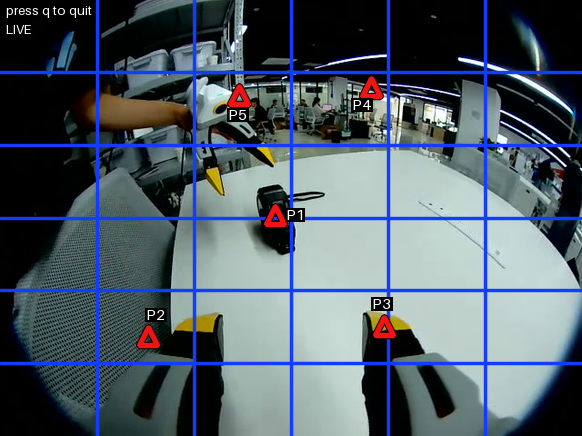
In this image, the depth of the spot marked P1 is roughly 286 millimeters.
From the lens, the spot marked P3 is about 80 millimeters away.
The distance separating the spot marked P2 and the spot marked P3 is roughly 284 millimeters.
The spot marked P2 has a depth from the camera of 174 millimeters.
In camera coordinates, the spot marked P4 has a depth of 4751 millimeters.
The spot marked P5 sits 842 millimeters from the camera.
